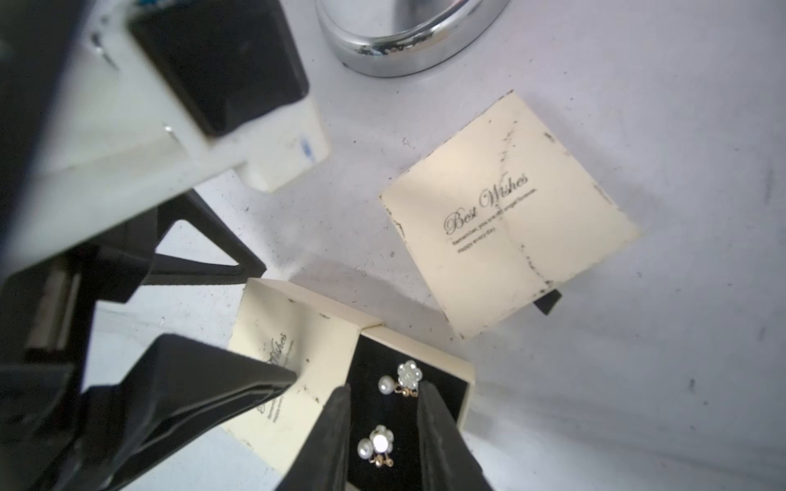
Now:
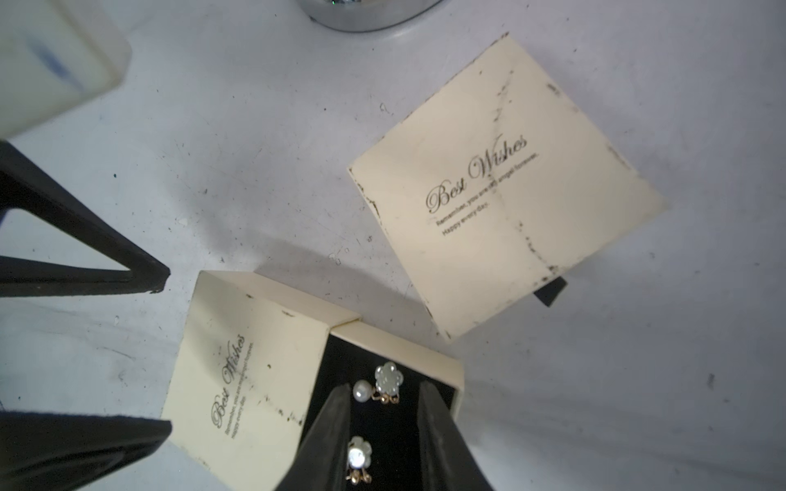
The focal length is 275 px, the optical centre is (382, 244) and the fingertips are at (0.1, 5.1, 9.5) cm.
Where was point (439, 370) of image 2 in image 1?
[454, 369]
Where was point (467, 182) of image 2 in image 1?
[478, 210]
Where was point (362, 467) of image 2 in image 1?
[385, 452]
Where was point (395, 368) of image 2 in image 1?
[416, 366]
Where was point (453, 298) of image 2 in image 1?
[466, 305]
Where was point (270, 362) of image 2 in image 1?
[309, 357]
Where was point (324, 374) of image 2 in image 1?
[355, 368]
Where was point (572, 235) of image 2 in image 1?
[566, 255]
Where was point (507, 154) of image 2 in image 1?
[511, 188]
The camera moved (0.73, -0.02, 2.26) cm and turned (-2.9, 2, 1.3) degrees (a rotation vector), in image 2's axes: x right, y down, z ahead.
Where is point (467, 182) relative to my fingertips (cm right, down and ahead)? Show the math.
In image 1: (478, 210)
Lens distortion: small, but non-square pixels can throw off triangulation
Depth ≈ 10.1 cm
Right of the camera ≈ 3.1 cm
Down from the camera ≈ -2.1 cm
From the fingertips = (right, down, depth) - fingertips = (3.1, -2.1, 10.1) - (0.1, 5.1, 9.5) = (3.0, -7.2, 0.6) cm
Between the fingers? no
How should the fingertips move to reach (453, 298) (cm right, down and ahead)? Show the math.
In image 1: (466, 305)
Lens distortion: small
With the camera's turn undone = (466, 305) rotated by (2.9, -2, -1.3) degrees = (456, 288)
Parallax in y = 288 - 298 = -10 px
Pixels from centre = 288 - 244 = 44 px
Depth = (focal length * move down - pixels from centre * move ahead) / parallax = (275 * (-0.02) - 44 * 2.26) / (-10) = (-5.5 - 99.44) / (-10) = -104.94 / (-10) = 10.5 cm
Right of the camera ≈ 2.7 cm
Down from the camera ≈ 1.9 cm
From the fingertips = (right, down, depth) - fingertips = (2.7, 1.9, 10.5) - (0.1, 5.1, 9.5) = (2.6, -3.2, 1.0) cm
Between the fingers? no
